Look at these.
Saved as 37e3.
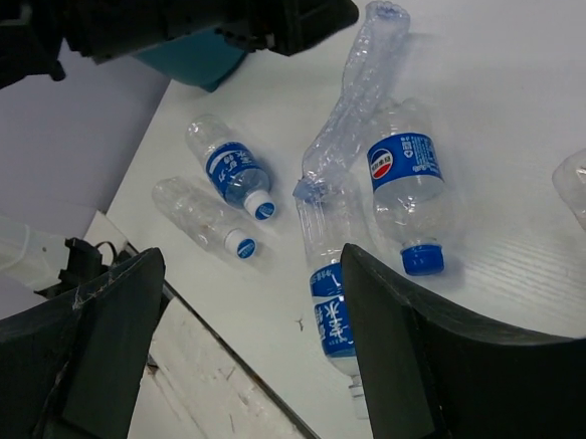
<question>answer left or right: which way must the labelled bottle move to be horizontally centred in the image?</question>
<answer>left</answer>
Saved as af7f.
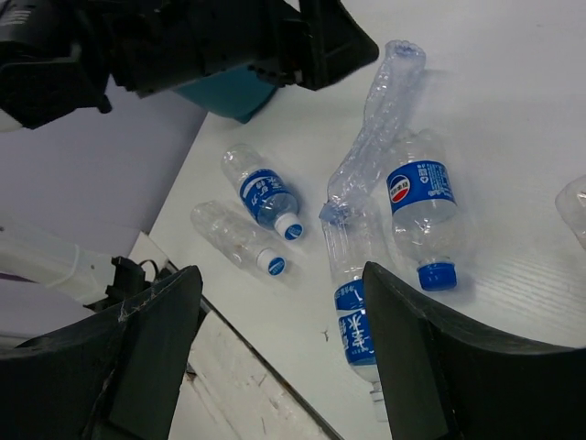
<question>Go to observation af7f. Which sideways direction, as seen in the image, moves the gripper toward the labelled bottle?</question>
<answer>right</answer>
